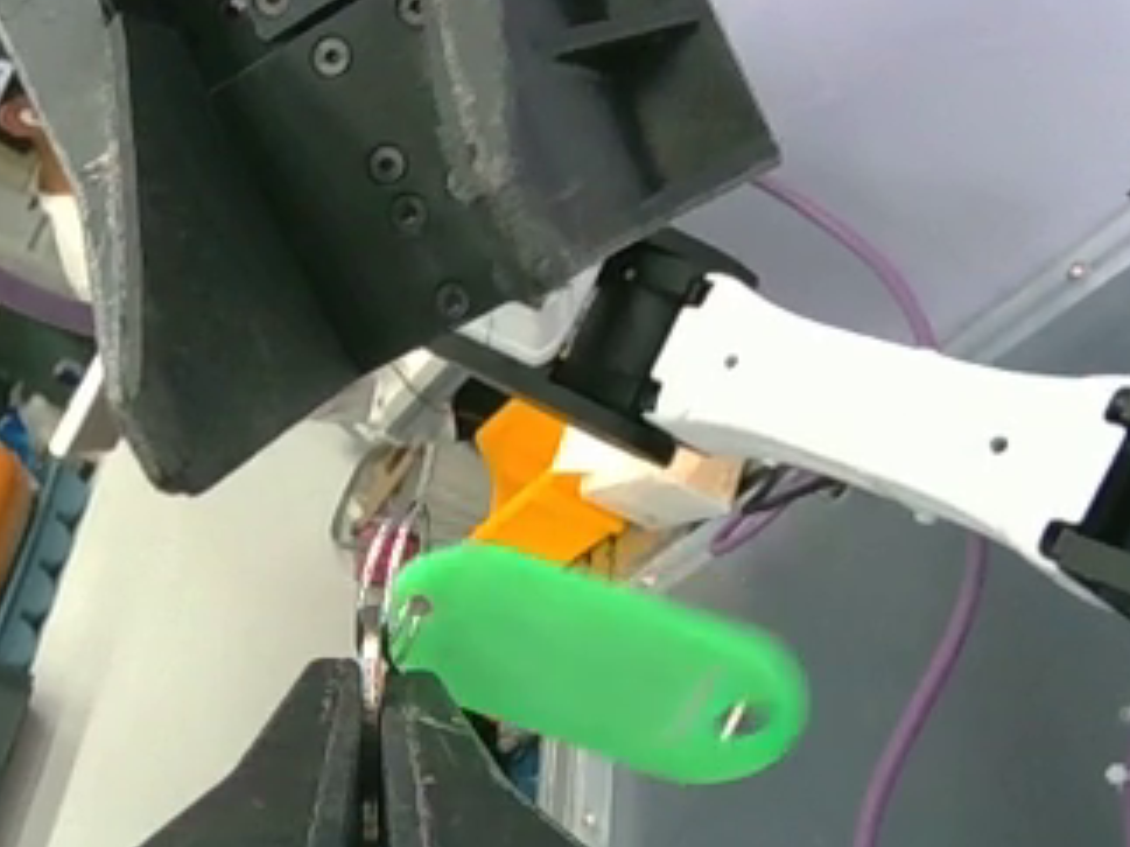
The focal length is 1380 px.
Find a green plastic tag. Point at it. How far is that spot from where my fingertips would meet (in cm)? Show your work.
Where the fingertips would meet: pixel (371, 694), depth ≈ 14.9 cm
Green plastic tag: pixel (690, 698), depth ≈ 15.0 cm
Ahead = object depth - fingertip depth = 15.0 - 14.9 = 0.1 cm
Right of the fingertips ≈ 3.5 cm
Down from the fingertips ≈ 0.1 cm
Distance = sqrt(ahead^2 + right^2 + down^2) = sqrt(0.1^2 + 3.5^2 + 0.1^2) = 3.5 cm
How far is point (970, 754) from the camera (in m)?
0.62
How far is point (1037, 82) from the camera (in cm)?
62.5
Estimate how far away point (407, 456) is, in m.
2.83
